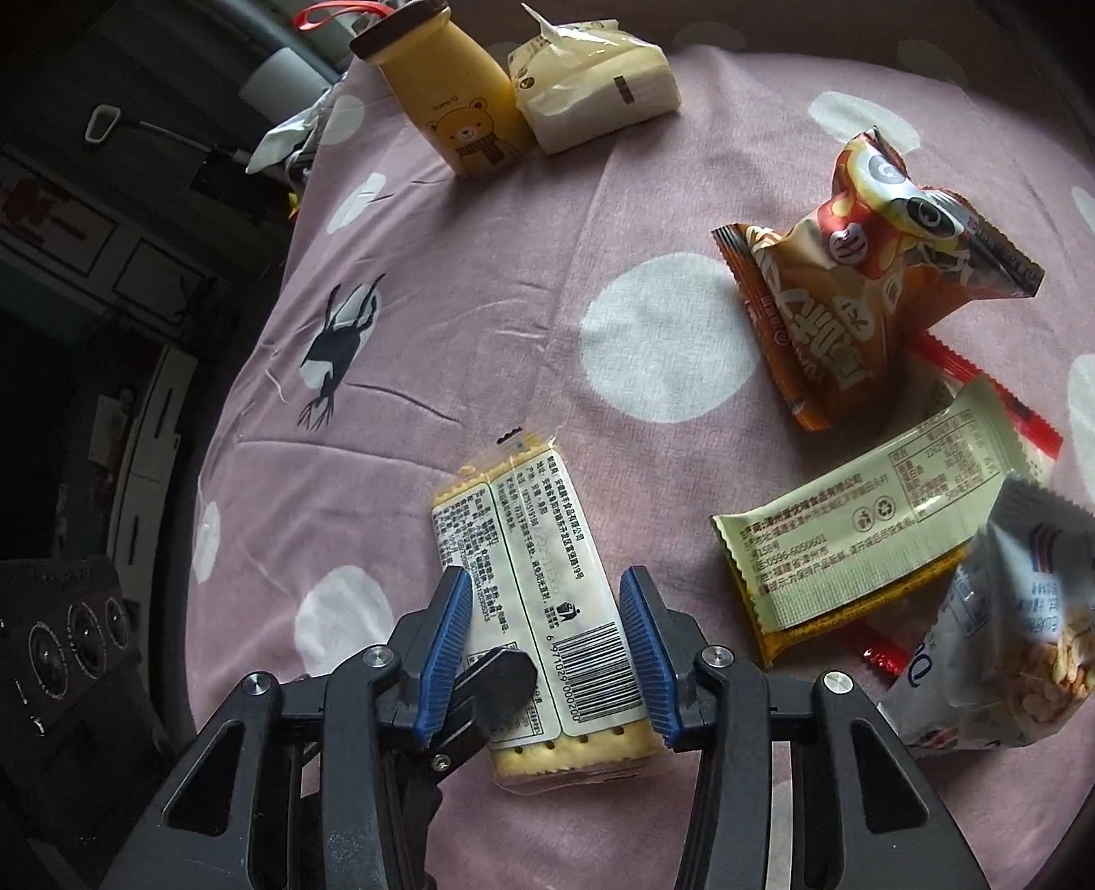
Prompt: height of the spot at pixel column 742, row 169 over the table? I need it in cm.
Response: 0cm

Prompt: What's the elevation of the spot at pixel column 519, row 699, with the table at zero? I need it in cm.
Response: 2cm

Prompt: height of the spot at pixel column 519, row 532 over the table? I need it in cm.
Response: 2cm

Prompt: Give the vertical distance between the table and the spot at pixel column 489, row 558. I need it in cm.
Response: 2cm

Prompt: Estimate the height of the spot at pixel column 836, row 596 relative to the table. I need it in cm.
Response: 2cm

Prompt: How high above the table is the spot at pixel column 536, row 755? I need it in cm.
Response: 2cm

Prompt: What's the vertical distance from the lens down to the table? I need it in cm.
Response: 13cm

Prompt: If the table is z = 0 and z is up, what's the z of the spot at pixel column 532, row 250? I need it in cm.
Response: 0cm

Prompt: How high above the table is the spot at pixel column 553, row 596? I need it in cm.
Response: 2cm

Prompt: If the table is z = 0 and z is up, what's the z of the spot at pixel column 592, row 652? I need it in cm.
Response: 2cm

